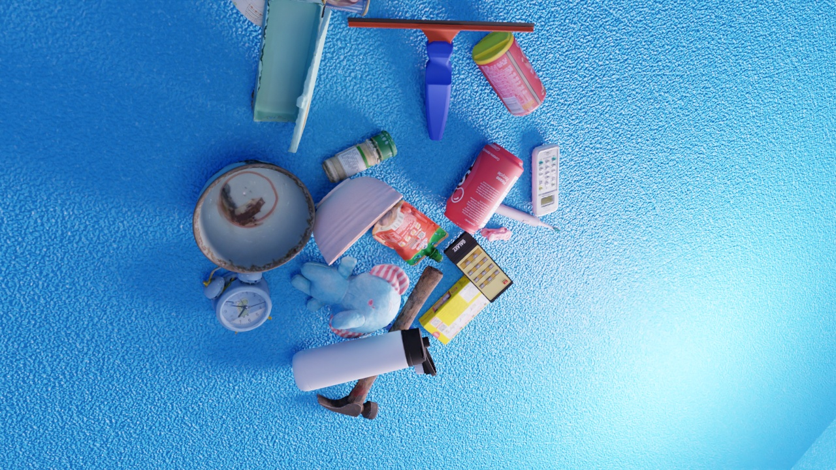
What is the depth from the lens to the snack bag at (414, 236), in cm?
99.8
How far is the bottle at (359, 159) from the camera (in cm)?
88.6
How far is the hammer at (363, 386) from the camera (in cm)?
106.5
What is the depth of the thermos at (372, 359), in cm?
102.0
